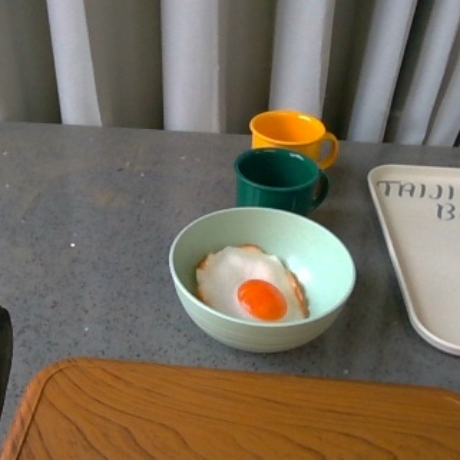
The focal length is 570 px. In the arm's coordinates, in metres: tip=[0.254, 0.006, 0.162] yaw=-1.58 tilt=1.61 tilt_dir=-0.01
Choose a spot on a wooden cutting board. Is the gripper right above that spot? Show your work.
Wooden cutting board: pixel (121, 449)
Spot straight below the gripper: below the picture
Error right in the picture ≈ -0.038 m
Error up in the picture ≈ 0.140 m
Picture right, in the arm's axes = (cos(yaw), sin(yaw)) = (cos(-1.58), sin(-1.58)) = (-0.009, -1.000)
Picture up, in the arm's axes = (-sin(yaw), cos(yaw)) = (1.000, -0.009)
Move = error right × picture right + error up × picture up = -0.038 × (-0.009, -1.000) + 0.140 × (1.000, -0.009) = (0.140, 0.037) m
New position = tip + move = (0.254, 0.006) + (0.140, 0.037) = (0.394, 0.043) m
Distance to move = √(0.140² + 0.037²) = 0.145 m
Lined up (within 0.02 m)? 0.145 ≥ 0.02, so no
